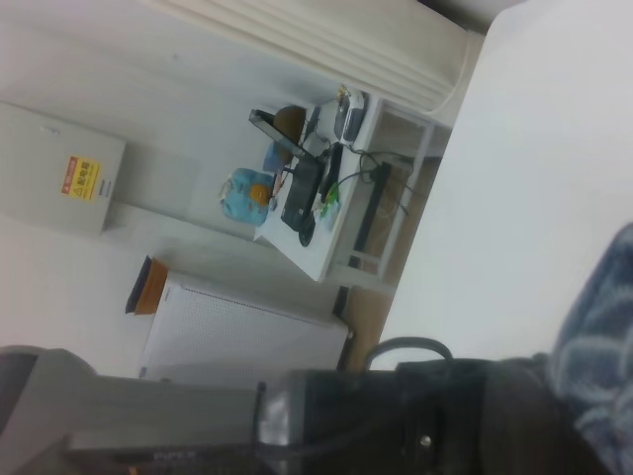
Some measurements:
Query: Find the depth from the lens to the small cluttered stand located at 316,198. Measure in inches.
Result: 83.4
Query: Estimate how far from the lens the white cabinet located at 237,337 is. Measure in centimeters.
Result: 329.6
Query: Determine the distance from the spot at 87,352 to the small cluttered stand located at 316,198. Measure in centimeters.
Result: 228.6
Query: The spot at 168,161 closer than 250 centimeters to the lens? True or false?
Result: False.
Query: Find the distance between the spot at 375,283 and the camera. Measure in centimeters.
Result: 184.5
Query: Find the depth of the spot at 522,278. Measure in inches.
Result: 25.1
